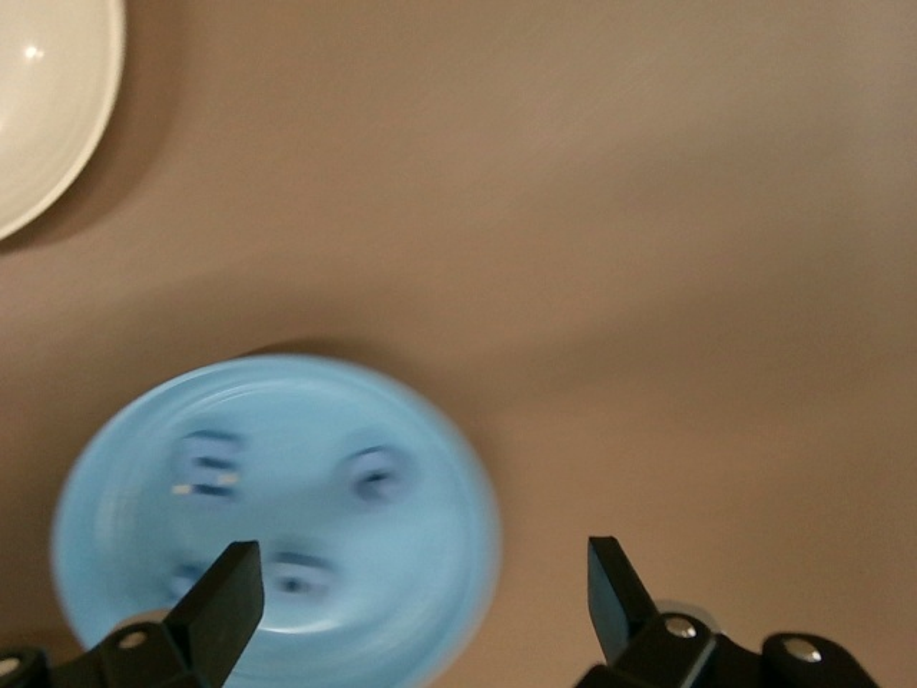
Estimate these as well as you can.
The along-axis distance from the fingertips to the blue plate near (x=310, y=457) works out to 0.109 m.
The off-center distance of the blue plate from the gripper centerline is 0.063 m left.
